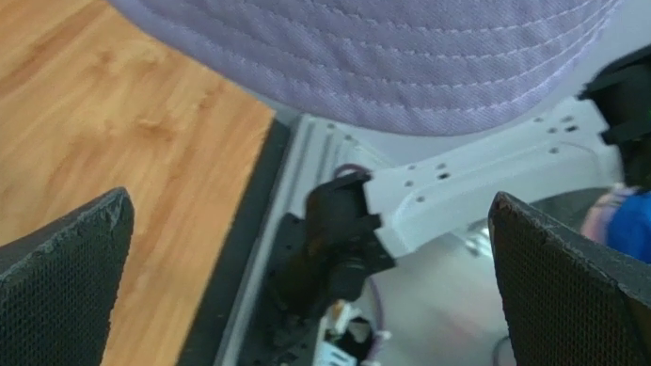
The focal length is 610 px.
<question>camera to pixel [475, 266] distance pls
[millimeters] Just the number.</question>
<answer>862</answer>
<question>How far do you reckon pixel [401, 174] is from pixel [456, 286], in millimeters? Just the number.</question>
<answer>340</answer>
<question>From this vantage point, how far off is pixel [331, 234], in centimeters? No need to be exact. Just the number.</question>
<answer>51</answer>
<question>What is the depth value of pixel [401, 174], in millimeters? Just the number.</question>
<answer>516</answer>
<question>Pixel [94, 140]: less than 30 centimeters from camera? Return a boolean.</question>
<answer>false</answer>
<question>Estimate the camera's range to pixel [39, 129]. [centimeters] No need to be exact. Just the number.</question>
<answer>56</answer>
